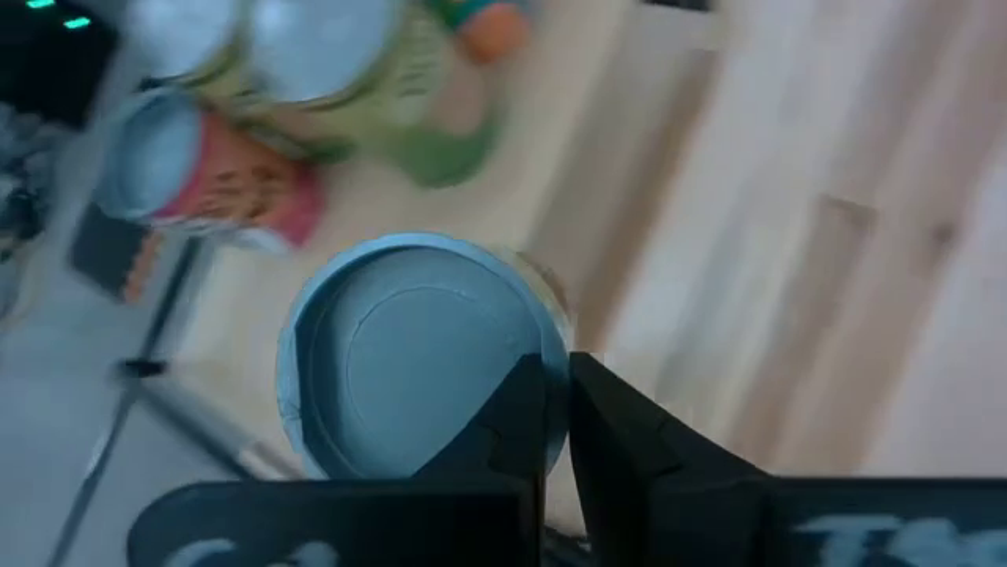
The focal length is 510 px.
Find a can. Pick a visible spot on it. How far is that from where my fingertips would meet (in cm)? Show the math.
Where the fingertips would meet: at (556, 378), depth ≈ 11.0 cm
Can: at (197, 180), depth ≈ 23.2 cm
Forward = object depth − fingertip depth = 23.2 − 11.0 = 12.2 cm
Right of the fingertips ≈ -15.3 cm
Down from the fingertips ≈ -6.9 cm
Total distance = √(forward² + right² + down²) = √(12.2² + (-15.3)² + (-6.9)²) = 20.7 cm
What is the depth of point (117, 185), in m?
0.249
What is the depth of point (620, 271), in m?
0.381
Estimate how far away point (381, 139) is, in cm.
21.7
